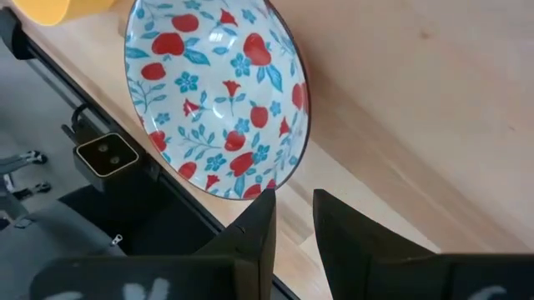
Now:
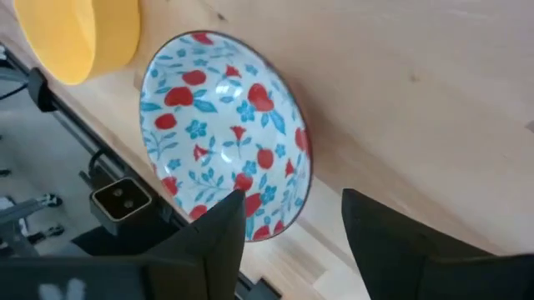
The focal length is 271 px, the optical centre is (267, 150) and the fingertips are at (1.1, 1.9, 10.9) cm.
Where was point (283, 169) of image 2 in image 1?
[277, 128]
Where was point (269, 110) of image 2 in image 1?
[265, 64]
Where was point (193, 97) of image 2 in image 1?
[183, 46]
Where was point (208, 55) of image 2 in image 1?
out of view
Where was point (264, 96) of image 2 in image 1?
[261, 48]
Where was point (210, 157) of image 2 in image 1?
[201, 112]
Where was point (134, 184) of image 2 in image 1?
[121, 140]
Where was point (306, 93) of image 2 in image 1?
[307, 46]
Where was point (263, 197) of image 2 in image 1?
[255, 156]
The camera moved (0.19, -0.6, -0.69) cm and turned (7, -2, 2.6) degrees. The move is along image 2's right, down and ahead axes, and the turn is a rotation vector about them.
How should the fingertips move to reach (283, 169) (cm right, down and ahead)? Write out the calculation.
Same point in image 1: (277, 128)
Lens distortion: small
Without the rotation = (277, 128) rotated by (-7, 2, -2.6) degrees = (286, 160)
Disparity in y = 160 − 169 = -9 px, too small to triangulate
Estimated depth ≈ 18.4 cm
Right of the camera = (x − centre x) × depth / focal length = (283 − 267) × 18.4 / 271 = 1.1 cm
Down from the camera = (y − centre y) × depth / focal length = (169 − 150) × 18.4 / 271 = 1.3 cm
From the fingertips = (right, down, depth) − fingertips = (1.1, 1.3, 18.4) − (1.1, 1.9, 10.9) = (0.0, -0.6, 7.5) cm
Between the fingers? no
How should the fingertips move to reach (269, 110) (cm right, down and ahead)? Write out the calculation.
Same point in image 1: (265, 64)
Lens distortion: small
Without the rotation = (265, 64) rotated by (-7, 2, -2.6) degrees = (271, 99)
Disparity in y = 99 − 110 = -11 px
Pixels from centre = 99 − 150 = -51 px
Depth = (focal length × move down − pixels from centre × move ahead) / disparity = (271 × (-0.6) − (-51) × (-0.69)) / (-11) = (-162.6 − 35.19) / (-11) = -197.79 / (-11) = 18.0 cm
Right of the camera = (x − centre x) × depth / focal length = (269 − 267) × 18.0 / 271 = 0.1 cm
Down from the camera = (y − centre y) × depth / focal length = (110 − 150) × 18.0 / 271 = -2.7 cm
From the fingertips = (right, down, depth) − fingertips = (0.1, -2.7, 18.0) − (1.1, 1.9, 10.9) = (-1.0, -4.6, 7.1) cm
Between the fingers? no
